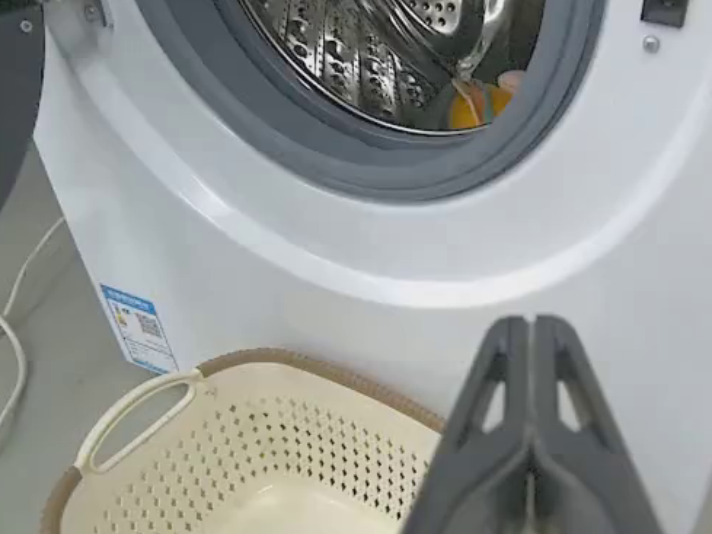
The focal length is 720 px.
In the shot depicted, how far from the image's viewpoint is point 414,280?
1.778ft

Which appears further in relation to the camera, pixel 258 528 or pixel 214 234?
pixel 258 528

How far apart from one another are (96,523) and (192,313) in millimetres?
203

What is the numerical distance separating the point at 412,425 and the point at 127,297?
32.7 centimetres

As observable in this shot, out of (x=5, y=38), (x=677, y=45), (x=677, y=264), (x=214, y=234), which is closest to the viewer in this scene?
(x=677, y=45)

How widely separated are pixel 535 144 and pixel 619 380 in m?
0.173

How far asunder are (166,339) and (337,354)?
21.7 centimetres

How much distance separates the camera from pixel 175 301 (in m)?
0.708

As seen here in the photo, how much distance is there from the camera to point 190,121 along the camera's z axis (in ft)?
1.922

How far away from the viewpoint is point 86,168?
2.162ft

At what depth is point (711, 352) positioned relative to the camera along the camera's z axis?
41.2 centimetres

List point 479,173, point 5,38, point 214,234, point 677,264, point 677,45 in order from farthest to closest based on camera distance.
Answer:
point 214,234, point 5,38, point 479,173, point 677,264, point 677,45

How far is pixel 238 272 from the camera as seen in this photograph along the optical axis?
2.071ft

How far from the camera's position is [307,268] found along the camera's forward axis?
58.9cm

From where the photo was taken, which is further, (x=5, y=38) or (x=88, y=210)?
(x=88, y=210)

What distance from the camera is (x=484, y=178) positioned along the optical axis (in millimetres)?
460

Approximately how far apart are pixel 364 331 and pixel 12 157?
0.274 meters

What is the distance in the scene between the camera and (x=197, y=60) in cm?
54.1

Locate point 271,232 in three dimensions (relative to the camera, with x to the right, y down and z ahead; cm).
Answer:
(-6.5, -2.8, 60.3)

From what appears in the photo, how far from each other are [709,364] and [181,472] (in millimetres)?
445

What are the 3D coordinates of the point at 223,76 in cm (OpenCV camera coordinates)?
(-9.2, -13.6, 54.8)

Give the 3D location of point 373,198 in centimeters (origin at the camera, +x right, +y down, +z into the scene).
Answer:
(1.3, -4.9, 52.6)

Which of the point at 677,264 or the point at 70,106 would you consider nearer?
the point at 677,264
